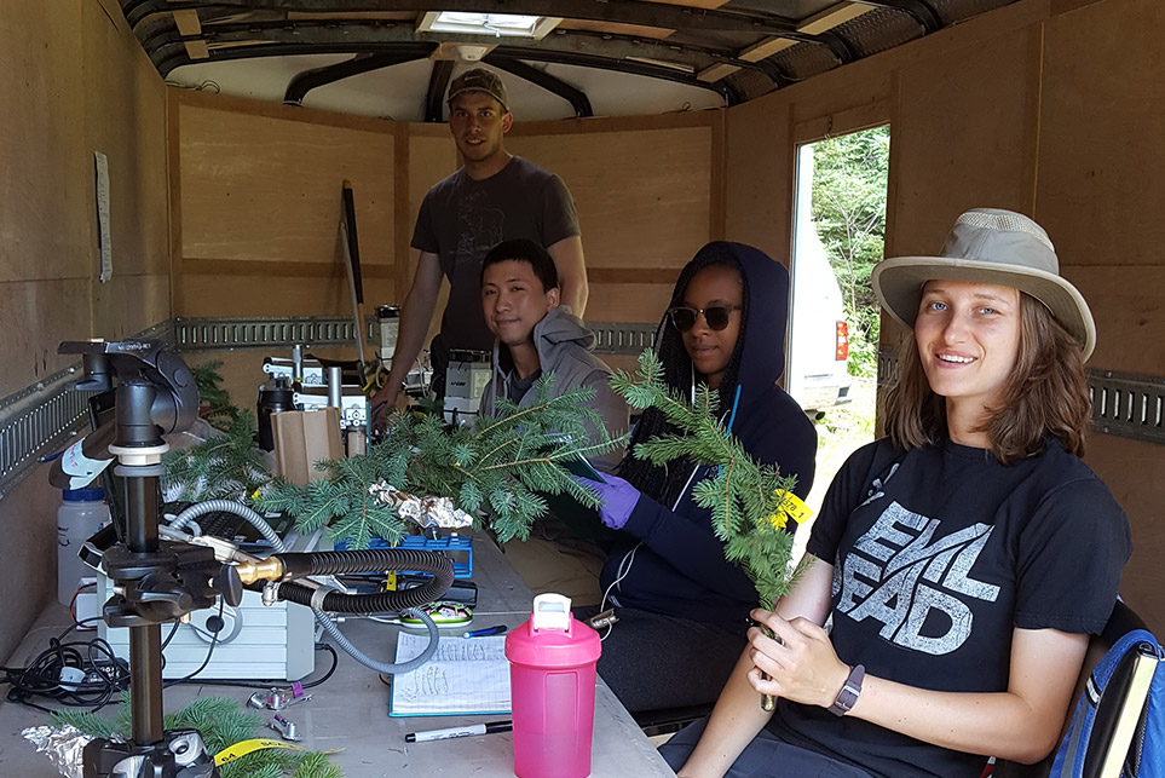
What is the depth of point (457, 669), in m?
1.686
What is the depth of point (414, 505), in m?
2.002
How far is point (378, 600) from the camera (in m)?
0.968
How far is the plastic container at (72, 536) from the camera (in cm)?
216.8
